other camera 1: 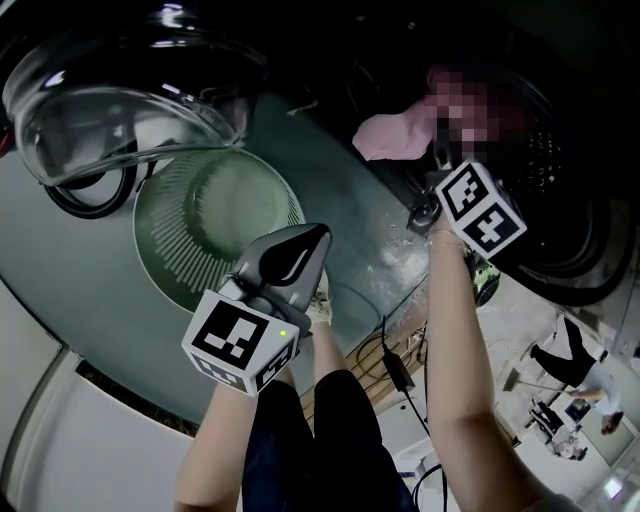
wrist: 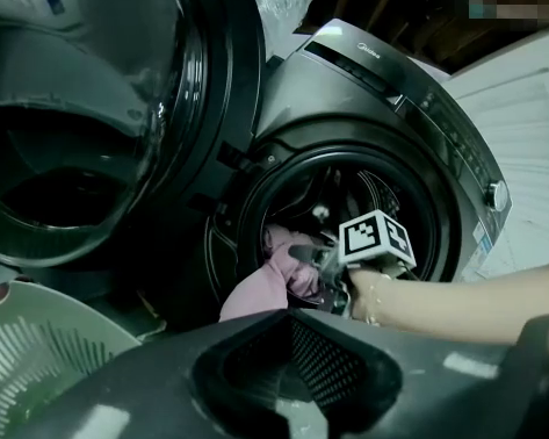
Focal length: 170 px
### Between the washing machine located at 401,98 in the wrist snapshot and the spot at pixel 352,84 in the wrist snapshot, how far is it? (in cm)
9 centimeters

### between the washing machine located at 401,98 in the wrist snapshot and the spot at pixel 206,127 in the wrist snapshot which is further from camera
the washing machine located at 401,98 in the wrist snapshot

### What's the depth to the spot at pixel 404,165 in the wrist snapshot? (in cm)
24 centimeters

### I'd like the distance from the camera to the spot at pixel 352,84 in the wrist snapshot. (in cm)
22 centimeters

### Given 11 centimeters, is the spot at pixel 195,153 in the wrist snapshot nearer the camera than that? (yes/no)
no

